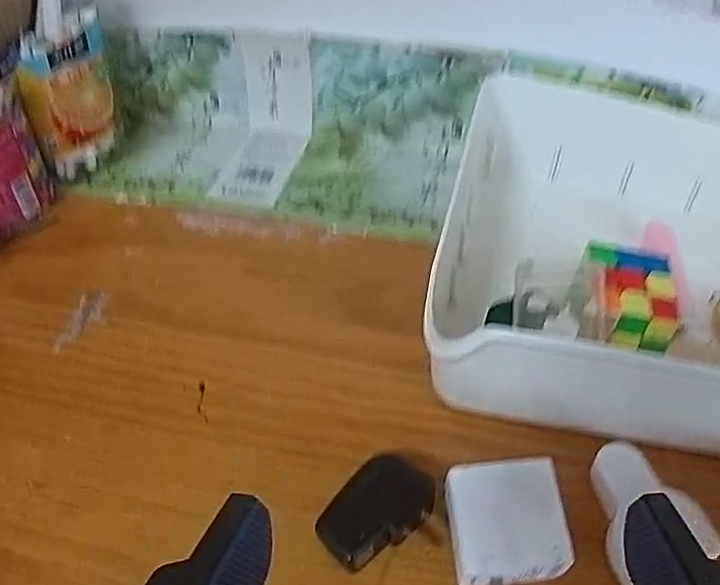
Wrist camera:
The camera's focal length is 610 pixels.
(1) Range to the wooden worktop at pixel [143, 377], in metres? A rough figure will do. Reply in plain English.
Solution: From the lens, the wooden worktop at pixel [143, 377] is about 0.36 metres away.
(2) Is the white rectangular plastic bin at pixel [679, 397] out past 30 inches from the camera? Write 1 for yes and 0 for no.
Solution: 0
